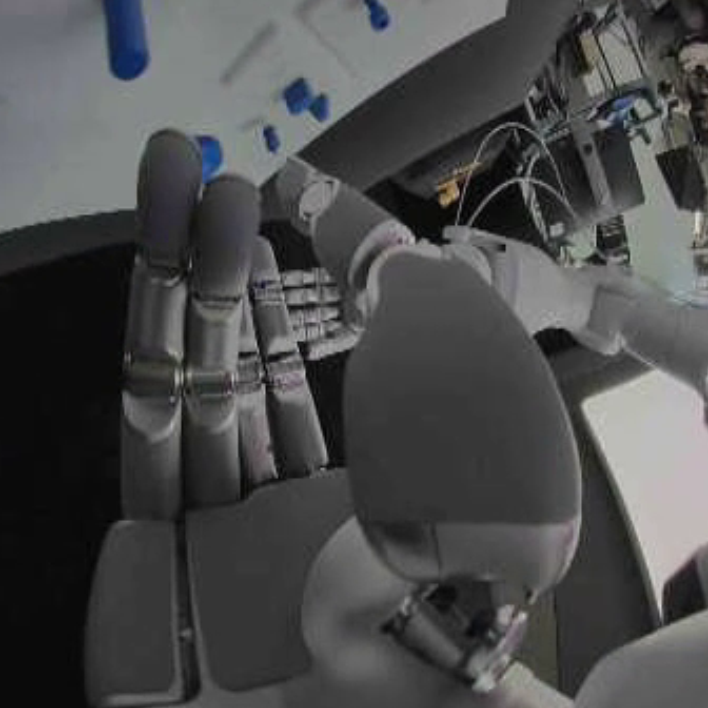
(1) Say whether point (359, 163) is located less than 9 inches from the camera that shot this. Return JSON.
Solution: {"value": false}
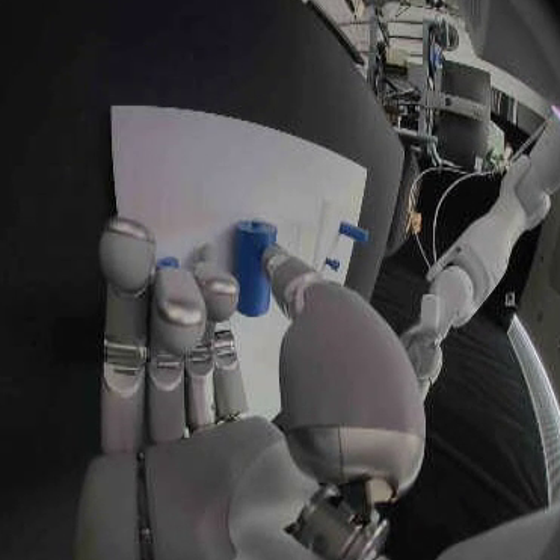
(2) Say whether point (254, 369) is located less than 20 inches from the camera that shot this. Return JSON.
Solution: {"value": true}
